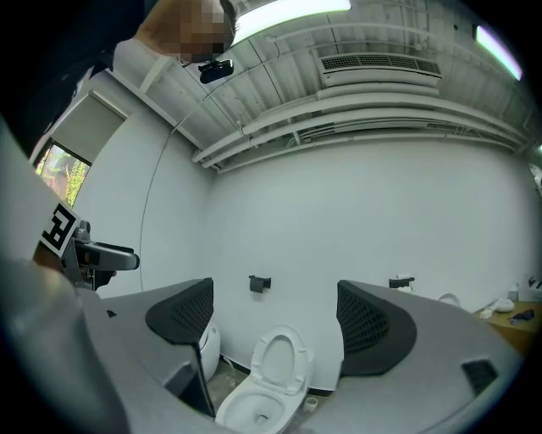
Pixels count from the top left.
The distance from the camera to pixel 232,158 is 205.5 cm.
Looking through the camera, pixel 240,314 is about 107.7 cm away.
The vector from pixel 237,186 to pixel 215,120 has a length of 98.1 cm.
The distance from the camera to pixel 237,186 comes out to 172.2 cm.
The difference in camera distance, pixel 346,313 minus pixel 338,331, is -64.9 cm.
